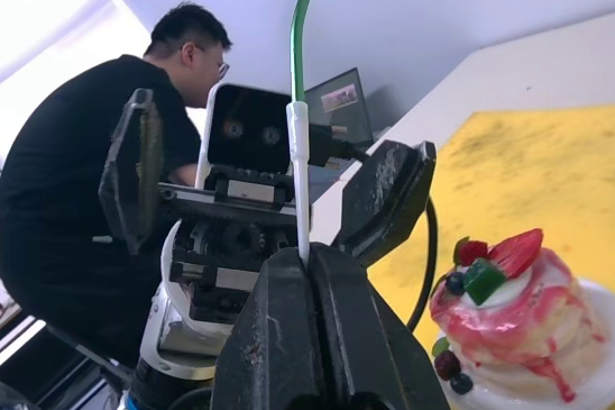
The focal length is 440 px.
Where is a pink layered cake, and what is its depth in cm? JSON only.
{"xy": [525, 336], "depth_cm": 22.8}
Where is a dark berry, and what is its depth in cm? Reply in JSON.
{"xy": [460, 383], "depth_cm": 27.6}
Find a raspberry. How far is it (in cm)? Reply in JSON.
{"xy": [475, 249], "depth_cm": 26.2}
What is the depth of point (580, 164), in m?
0.397
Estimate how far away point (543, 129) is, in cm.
47.6
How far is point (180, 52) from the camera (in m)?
1.035
